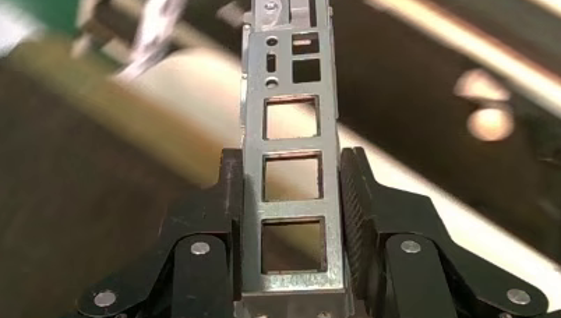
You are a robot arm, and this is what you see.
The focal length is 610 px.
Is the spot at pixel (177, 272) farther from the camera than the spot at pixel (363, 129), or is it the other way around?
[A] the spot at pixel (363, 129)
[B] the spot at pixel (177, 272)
A

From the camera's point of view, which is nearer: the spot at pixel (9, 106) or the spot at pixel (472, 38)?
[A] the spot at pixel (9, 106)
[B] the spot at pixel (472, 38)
A

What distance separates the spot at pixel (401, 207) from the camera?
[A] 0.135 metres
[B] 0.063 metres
A

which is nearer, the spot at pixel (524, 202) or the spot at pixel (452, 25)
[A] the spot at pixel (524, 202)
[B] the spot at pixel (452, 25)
B

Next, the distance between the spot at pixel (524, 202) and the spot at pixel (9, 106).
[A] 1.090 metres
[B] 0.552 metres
A

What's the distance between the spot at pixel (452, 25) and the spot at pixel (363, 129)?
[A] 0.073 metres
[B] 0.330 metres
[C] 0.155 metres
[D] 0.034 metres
B

